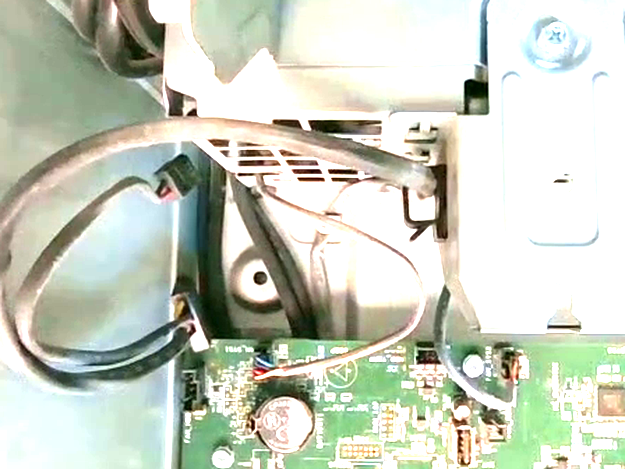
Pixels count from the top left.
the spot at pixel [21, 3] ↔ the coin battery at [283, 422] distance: 0.150m
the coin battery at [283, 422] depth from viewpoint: 0.202m
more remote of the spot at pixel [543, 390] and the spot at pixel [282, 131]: the spot at pixel [543, 390]
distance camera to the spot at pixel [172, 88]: 0.145m
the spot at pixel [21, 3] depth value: 0.127m
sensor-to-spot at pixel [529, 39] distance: 0.131m
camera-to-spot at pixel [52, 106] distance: 0.138m
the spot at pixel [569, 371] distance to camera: 0.197m
